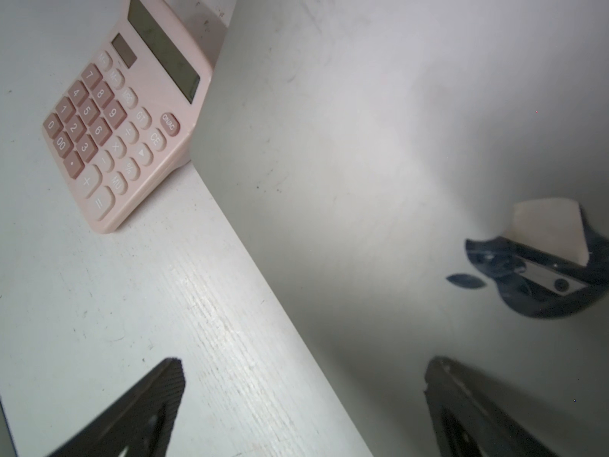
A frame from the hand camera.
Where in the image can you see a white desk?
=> (128, 296)
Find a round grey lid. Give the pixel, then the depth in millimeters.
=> not visible
